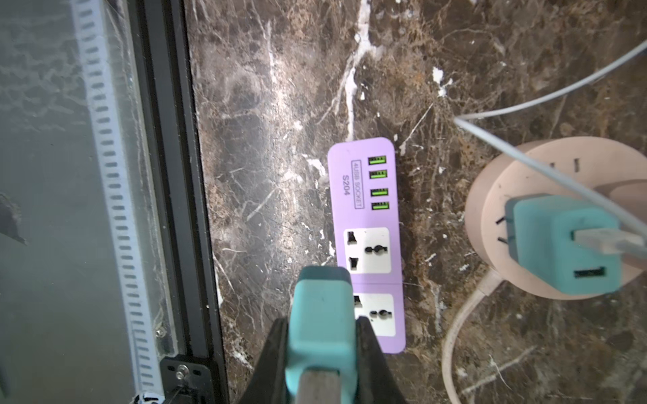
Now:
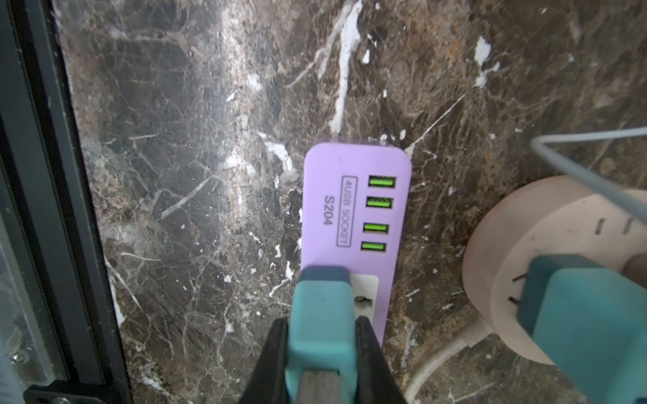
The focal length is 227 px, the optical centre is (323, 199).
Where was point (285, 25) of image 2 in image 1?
[312, 90]
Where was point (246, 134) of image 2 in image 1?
[295, 157]
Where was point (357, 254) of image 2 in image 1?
[370, 212]
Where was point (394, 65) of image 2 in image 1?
[381, 96]
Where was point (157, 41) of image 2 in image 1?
[245, 115]
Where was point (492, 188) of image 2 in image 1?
[473, 162]
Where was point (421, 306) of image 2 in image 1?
[440, 269]
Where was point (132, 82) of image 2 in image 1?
[232, 139]
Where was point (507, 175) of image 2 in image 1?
[482, 151]
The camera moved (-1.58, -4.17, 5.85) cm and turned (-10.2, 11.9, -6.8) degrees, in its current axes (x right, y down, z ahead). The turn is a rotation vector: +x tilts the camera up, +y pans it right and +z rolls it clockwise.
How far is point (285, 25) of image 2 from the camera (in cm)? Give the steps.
Same point in image 1: (312, 90)
Lens distortion: small, but non-square pixels can throw off triangulation
Depth by eye ≈ 11.3 cm
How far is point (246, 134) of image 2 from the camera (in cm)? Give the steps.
Same point in image 1: (295, 157)
Lens distortion: small
With the camera's turn undone = (295, 157) rotated by (10.2, -11.9, 6.8) degrees = (251, 104)
Shift in y = 104 − 134 = -30 px
Pixels from centre = 104 − 199 = -95 px
Depth = (focal length × move down − pixels from centre × move ahead) ÷ shift = (227 × (-4.17) − (-95) × 5.85) ÷ (-30) = (-946.59 − (-555.75)) ÷ (-30) = -390.84 ÷ (-30) = 13.0 cm
